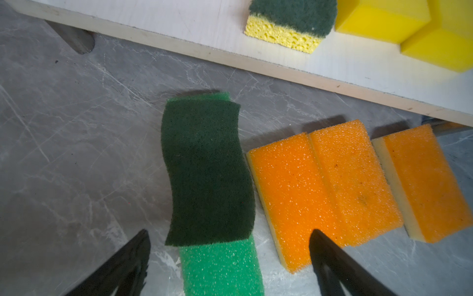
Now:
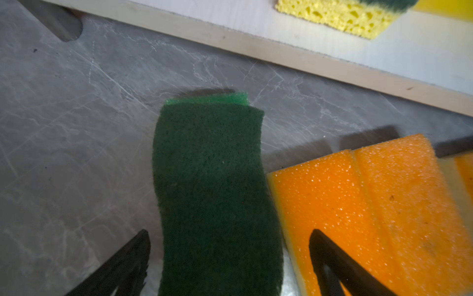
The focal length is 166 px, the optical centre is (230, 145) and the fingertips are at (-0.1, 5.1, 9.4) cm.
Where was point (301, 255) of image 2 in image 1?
[271, 207]
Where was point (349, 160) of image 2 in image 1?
[305, 139]
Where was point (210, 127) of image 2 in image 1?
[201, 116]
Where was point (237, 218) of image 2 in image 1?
[222, 176]
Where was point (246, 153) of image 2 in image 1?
[227, 133]
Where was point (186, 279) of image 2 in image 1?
[189, 216]
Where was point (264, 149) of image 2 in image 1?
[244, 135]
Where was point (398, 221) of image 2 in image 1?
[340, 182]
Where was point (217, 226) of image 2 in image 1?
[209, 182]
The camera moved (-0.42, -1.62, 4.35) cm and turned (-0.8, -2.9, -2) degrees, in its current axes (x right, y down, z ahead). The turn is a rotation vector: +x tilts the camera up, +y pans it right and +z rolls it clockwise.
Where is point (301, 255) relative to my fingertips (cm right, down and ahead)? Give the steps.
Match in image 1: (271, 207)
Lens distortion: small
Without the rotation = (271, 207) rotated by (0.8, 2.9, 2) degrees = (278, 207)
Disparity in y = 207 - 255 = -48 px
Pixels from centre = 207 - 145 = 62 px
Depth = (focal length * move down - pixels from centre * move ahead) / disparity = (166 * (-1.62) - 62 * 4.35) / (-48) = (-268.92 - 269.7) / (-48) = -538.62 / (-48) = 11.2 cm
Right of the camera ~ 4.8 cm
Down from the camera ~ 7.0 cm
From the fingertips = (right, down, depth) - fingertips = (4.8, 7.0, 11.2) - (-0.1, 5.1, 9.4) = (4.9, 1.9, 1.8) cm
If I closed now, would that point be between the fingertips? no
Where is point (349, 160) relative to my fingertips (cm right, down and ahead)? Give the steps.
Match in image 1: (305, 139)
Lens distortion: small
Without the rotation = (305, 139) rotated by (0.8, 2.9, 2) degrees = (316, 139)
Disparity in x = 316 - 349 = -33 px
Pixels from centre = 316 - 230 = 86 px
Depth = (focal length * move right - pixels from centre * move ahead) / disparity = (166 * (-0.42) - 86 * 4.35) / (-33) = (-69.72 - 374.1) / (-33) = -443.82 / (-33) = 13.4 cm
Right of the camera = (x - centre x) * depth / focal length = (349 - 230) * 13.4 / 166 = 9.6 cm
Down from the camera = (y - centre y) * depth / focal length = (160 - 145) * 13.4 / 166 = 1.2 cm
From the fingertips = (right, down, depth) - fingertips = (9.6, 1.2, 13.4) - (-0.1, 5.1, 9.4) = (9.7, -3.9, 4.0) cm
If I closed now, would that point be between the fingertips? no
